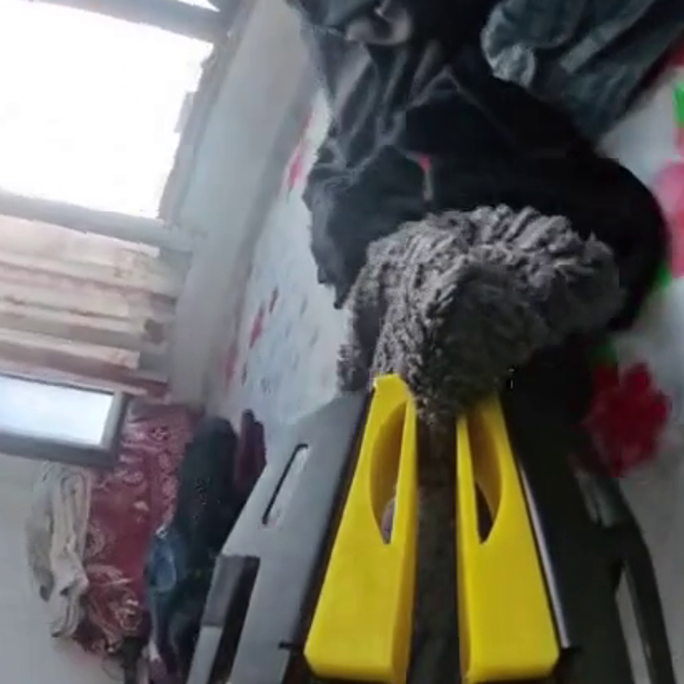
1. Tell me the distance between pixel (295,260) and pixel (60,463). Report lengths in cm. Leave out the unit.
183.9
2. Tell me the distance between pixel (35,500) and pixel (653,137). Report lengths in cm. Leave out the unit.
289.8
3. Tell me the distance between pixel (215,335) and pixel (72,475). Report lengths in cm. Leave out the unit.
108.5
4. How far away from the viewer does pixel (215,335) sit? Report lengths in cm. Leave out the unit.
257.4
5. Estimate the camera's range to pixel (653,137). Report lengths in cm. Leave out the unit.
33.9
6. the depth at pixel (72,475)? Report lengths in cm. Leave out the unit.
221.2
